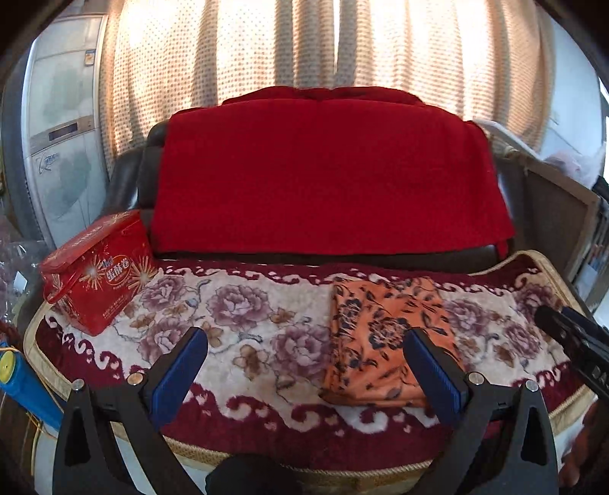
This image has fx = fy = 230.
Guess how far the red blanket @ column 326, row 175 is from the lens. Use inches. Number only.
24.2
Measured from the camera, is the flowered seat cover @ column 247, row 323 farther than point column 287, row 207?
No.
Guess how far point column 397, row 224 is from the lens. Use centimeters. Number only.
59.5
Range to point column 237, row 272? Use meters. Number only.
0.555
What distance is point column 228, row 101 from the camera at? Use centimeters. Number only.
71.7
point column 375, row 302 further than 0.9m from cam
No.
